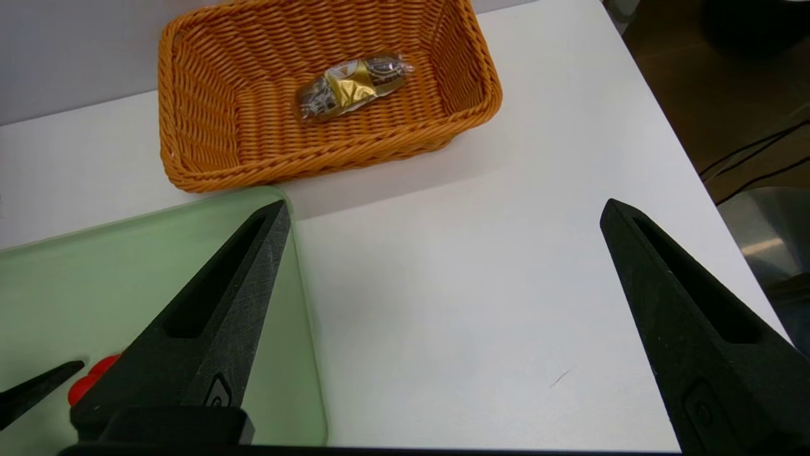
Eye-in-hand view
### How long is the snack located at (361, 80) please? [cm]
My estimate is 12.1 cm.

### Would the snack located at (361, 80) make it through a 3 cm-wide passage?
No.

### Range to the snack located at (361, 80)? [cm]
Roughly 42.6 cm.

